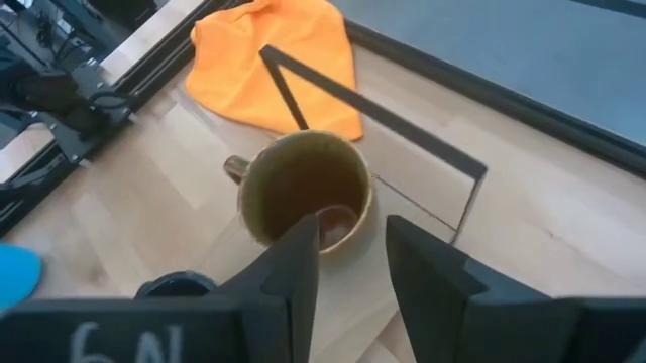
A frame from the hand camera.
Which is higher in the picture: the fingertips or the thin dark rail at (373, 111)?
the thin dark rail at (373, 111)
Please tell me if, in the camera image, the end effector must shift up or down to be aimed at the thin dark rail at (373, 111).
up
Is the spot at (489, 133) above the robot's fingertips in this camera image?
yes
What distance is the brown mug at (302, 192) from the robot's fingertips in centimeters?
19.6
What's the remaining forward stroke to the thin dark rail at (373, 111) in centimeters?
12.6
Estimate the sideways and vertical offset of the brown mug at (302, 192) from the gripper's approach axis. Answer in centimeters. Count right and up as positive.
(-2.9, -6.0)
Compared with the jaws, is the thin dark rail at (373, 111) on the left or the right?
right
